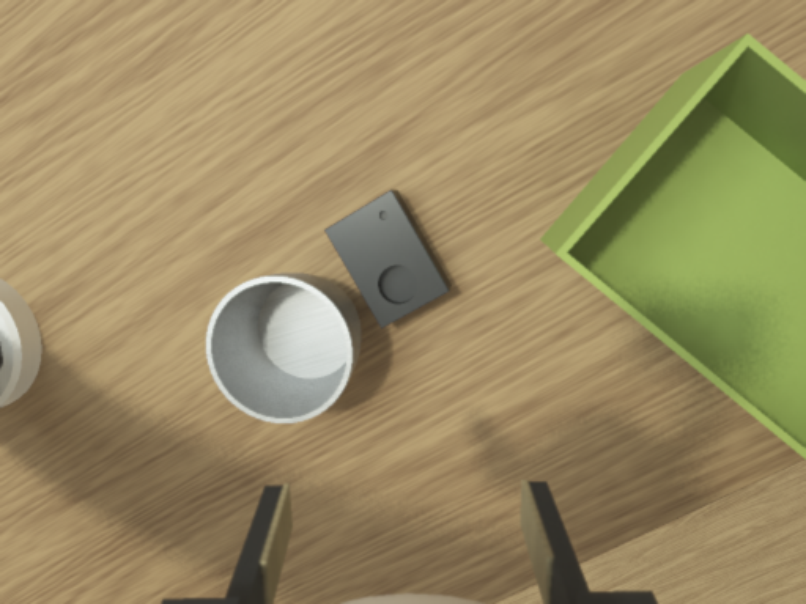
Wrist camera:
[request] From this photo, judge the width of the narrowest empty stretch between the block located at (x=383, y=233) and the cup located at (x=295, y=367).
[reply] 0.3 inches.
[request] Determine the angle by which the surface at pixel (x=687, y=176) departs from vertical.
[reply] 90°.
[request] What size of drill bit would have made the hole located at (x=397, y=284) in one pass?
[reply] 0.8 inches.
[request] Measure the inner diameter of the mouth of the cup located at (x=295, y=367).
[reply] 2.8 inches.
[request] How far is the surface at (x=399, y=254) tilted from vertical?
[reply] 90°.
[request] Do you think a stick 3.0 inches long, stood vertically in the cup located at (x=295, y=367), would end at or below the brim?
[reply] No.
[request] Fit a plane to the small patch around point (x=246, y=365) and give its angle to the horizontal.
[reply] 83°.
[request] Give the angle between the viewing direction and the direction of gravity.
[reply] 12°.
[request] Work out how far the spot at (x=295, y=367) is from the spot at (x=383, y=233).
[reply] 3.9 inches.
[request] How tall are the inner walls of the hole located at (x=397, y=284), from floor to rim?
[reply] 0.3 inches.
